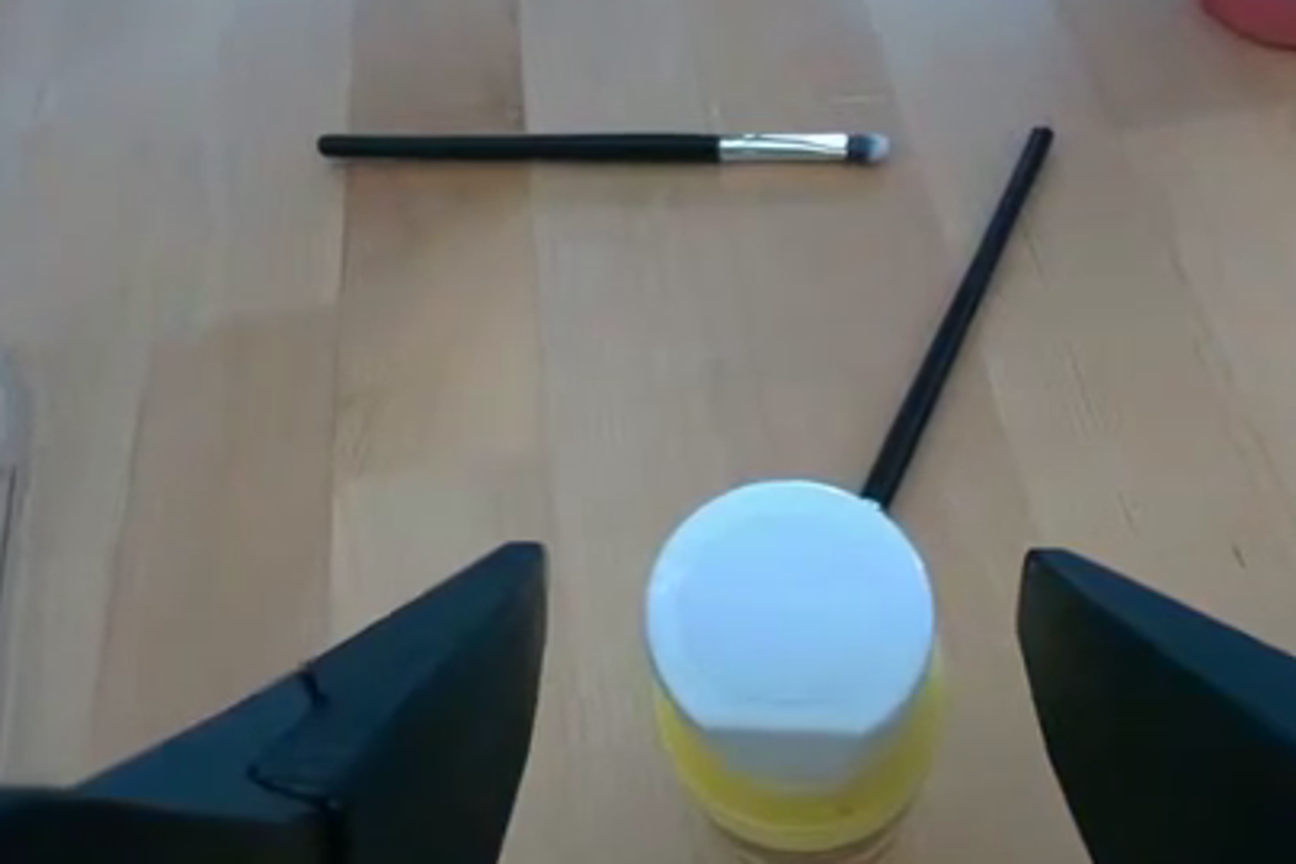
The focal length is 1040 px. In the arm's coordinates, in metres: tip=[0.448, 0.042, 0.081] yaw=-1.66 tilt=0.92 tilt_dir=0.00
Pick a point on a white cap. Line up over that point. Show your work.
White cap: pixel (792, 612)
Spot straight below the gripper: (780, 590)
Gap right in the picture ≈ 0.002 m
Gap up in the picture ≈ -0.007 m
Picture right, in the arm's axes = (cos(yaw), sin(yaw)) = (cos(-1.66), sin(-1.66)) = (-0.089, -0.996)
Picture up, in the arm's axes = (-sin(yaw), cos(yaw)) = (0.996, -0.089)
Move = gap right · picture right + gap up · picture up = 0.002 · (-0.089, -0.996) + (-0.007) · (0.996, -0.089) = (-0.007, -0.001) m
New position = tip + move = (0.448, 0.042) + (-0.007, -0.001) = (0.441, 0.041) m
Length of the move = √((-0.007)² + (-0.001)²) = 0.007 m
Already lined up (within 0.02 m)? 0.007 < 0.02, so yes
